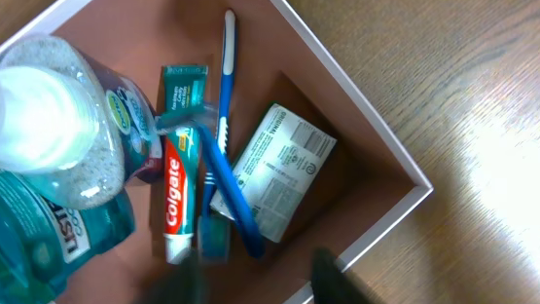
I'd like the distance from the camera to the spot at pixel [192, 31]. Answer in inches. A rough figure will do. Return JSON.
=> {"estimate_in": 9}
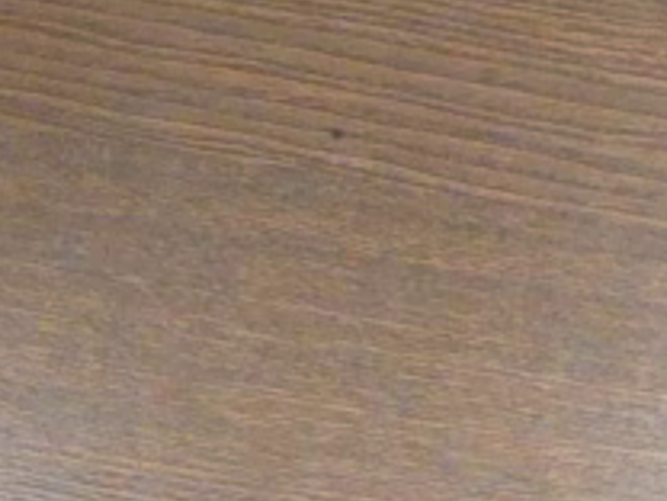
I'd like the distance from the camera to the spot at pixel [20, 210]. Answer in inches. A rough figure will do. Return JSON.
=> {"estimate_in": 13}
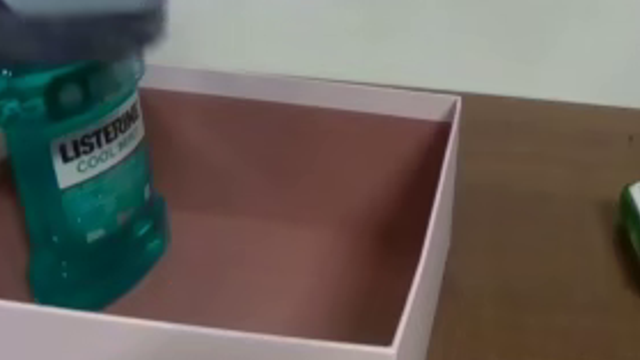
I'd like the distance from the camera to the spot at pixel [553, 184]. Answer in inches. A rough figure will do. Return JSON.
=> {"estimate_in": 19}
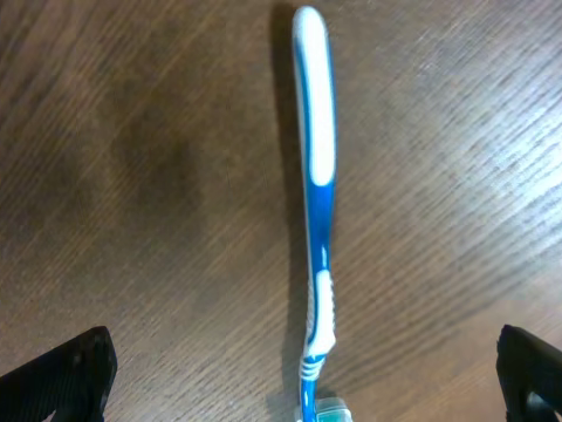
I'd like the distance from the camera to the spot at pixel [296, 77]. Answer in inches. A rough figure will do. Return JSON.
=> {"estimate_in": 4}
